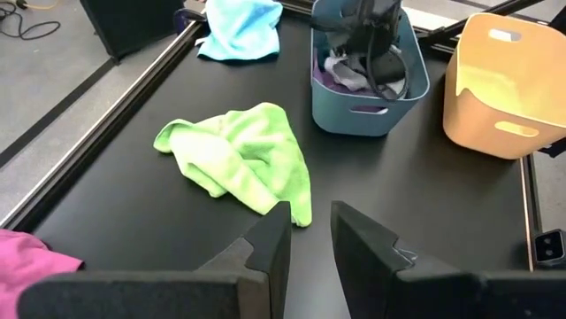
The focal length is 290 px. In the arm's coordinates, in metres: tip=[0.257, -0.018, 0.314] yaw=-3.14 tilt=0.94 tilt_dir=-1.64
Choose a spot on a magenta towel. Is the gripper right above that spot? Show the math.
Magenta towel: at (30, 262)
Going straight down, the gripper lands at: (271, 310)
Offset right in the picture ~ -0.308 m
Offset up in the picture ~ 0.046 m
Picture right, in the arm's axes = (cos(yaw), sin(yaw)) = (cos(-3.14), sin(-3.14)) = (-1.000, -0.002)
Picture up, in the arm's axes = (-sin(yaw), cos(yaw)) = (0.002, -1.000)
Move = offset right * picture right + offset up * picture up = -0.308 * (-1.000, -0.002) + 0.046 * (0.002, -1.000) = (0.308, -0.045) m
Target = tip + move = (0.257, -0.018) + (0.308, -0.045) = (0.565, -0.063) m
Distance to move = sqrt(0.308**2 + (-0.045)**2) = 0.311 m
Lined up (within 0.02 m)? 0.311 >= 0.02, so no
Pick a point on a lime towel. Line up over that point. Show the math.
Lime towel: at (236, 151)
Going straight down, the gripper lands at: (271, 310)
Offset right in the picture ~ -0.064 m
Offset up in the picture ~ 0.222 m
Picture right, in the arm's axes = (cos(yaw), sin(yaw)) = (cos(-3.14), sin(-3.14)) = (-1.000, -0.002)
Picture up, in the arm's axes = (-sin(yaw), cos(yaw)) = (0.002, -1.000)
Move = offset right * picture right + offset up * picture up = -0.064 * (-1.000, -0.002) + 0.222 * (0.002, -1.000) = (0.064, -0.222) m
Target = tip + move = (0.257, -0.018) + (0.064, -0.222) = (0.321, -0.240) m
Distance to move = sqrt(0.064**2 + (-0.222)**2) = 0.231 m
Lined up already (within 0.02 m)? 0.231 >= 0.02, so no
